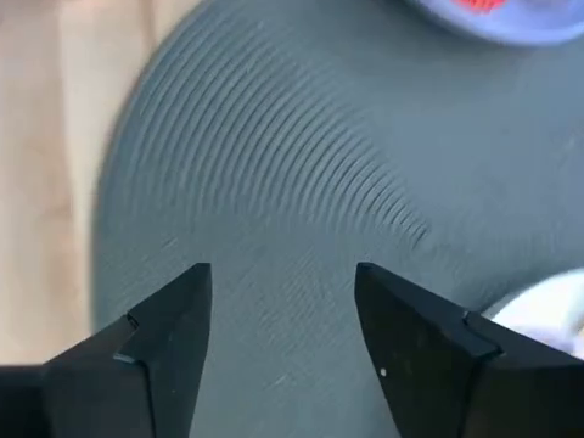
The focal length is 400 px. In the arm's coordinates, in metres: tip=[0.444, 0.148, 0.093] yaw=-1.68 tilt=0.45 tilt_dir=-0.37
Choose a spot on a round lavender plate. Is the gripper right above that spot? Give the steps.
Round lavender plate: at (509, 22)
Where the gripper would land: (253, 269)
Offset right in the picture ~ 0.146 m
Offset up in the picture ~ 0.140 m
Picture right, in the arm's axes = (cos(yaw), sin(yaw)) = (cos(-1.68), sin(-1.68)) = (-0.109, -0.994)
Picture up, in the arm's axes = (-sin(yaw), cos(yaw)) = (0.994, -0.109)
Move = offset right * picture right + offset up * picture up = 0.146 * (-0.109, -0.994) + 0.140 * (0.994, -0.109) = (0.123, -0.160) m
Goal = tip + move = (0.444, 0.148) + (0.123, -0.160) = (0.567, -0.012) m
Distance to move = sqrt(0.123**2 + (-0.160)**2) = 0.202 m
Lined up (within 0.02 m)? 0.202 >= 0.02, so no
